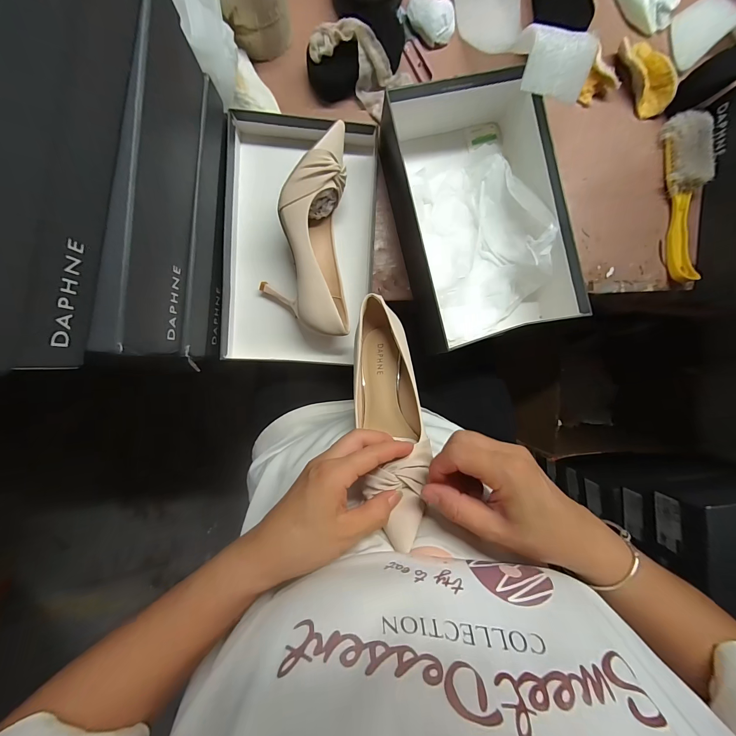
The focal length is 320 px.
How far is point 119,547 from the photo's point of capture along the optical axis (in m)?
1.108

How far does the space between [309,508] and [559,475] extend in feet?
3.054

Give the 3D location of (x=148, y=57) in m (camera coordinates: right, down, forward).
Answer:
(-0.172, -0.245, 0.252)

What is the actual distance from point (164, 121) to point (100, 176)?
9.4 centimetres

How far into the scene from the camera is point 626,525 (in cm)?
69.6

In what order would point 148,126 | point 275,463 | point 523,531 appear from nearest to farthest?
point 523,531, point 148,126, point 275,463

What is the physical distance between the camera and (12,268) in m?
0.181

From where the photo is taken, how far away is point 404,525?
0.262 m

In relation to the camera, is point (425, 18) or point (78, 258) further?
point (425, 18)

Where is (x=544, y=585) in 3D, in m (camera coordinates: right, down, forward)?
(0.117, 0.144, 0.211)

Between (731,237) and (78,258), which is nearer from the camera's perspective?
(78,258)

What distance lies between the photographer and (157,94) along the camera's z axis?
0.270 m

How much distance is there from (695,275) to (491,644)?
0.548 metres

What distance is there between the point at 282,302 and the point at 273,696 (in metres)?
0.381

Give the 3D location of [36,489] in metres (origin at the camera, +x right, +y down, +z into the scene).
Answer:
(-1.035, 0.380, 0.999)

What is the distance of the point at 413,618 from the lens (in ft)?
0.601

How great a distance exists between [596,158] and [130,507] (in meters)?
1.554

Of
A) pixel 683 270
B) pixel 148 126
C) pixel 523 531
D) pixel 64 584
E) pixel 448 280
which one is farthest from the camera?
pixel 64 584

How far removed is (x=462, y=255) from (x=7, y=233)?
411 mm

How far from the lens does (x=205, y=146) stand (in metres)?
0.349

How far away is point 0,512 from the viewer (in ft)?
3.121

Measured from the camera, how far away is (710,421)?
76.5 cm

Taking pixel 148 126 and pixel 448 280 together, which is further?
pixel 448 280
